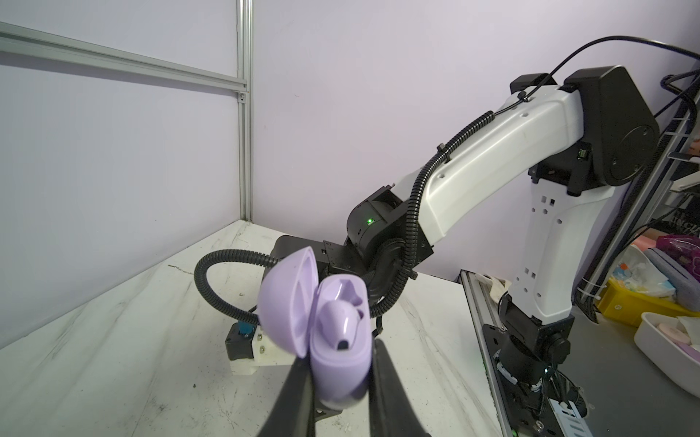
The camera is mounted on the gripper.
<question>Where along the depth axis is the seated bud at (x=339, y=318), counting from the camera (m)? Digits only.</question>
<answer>0.079</answer>
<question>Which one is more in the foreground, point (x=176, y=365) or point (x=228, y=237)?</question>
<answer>point (x=176, y=365)</answer>
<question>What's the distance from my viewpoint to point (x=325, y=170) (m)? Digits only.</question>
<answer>0.753</answer>
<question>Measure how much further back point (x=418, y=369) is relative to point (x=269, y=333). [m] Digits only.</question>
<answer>0.343</answer>
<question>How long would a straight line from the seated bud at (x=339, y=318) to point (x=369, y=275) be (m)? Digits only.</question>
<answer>0.154</answer>
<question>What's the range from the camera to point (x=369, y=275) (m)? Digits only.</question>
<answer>0.230</answer>
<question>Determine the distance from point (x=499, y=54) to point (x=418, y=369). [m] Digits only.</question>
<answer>0.641</answer>
